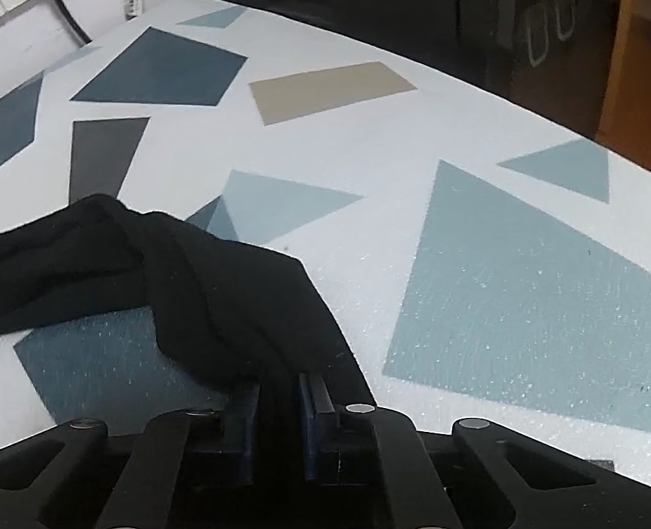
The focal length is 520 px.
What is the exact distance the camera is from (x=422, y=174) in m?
0.233

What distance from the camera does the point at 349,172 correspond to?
0.240 meters

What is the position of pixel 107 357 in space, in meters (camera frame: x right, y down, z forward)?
(-0.085, 0.037, 0.190)

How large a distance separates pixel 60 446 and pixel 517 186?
0.204m

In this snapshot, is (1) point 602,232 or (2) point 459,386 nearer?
(2) point 459,386

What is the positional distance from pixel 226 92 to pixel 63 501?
10.91 inches

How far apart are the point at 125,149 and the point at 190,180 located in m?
0.060

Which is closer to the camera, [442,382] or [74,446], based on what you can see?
[74,446]

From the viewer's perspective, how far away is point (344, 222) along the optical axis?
220 mm

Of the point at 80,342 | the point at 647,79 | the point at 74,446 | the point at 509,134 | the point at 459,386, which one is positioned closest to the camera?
the point at 74,446

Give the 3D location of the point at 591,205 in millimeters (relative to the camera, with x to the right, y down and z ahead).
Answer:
(117, -25, 207)

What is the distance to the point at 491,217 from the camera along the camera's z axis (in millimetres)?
211

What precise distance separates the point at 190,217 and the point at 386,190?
9.0 cm

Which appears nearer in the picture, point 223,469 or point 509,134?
point 223,469

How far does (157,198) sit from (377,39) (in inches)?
7.58

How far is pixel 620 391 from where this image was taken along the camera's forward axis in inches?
6.06

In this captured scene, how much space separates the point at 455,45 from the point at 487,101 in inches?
2.28

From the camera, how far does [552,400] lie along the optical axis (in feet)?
0.516

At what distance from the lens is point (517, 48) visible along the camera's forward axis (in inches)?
12.15

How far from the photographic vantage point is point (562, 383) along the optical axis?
6.32 inches

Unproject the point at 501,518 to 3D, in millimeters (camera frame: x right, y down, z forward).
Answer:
(25, 35, 64)

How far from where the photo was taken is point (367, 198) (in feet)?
0.745

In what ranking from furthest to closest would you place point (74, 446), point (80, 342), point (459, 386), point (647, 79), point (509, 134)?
point (647, 79)
point (509, 134)
point (80, 342)
point (459, 386)
point (74, 446)
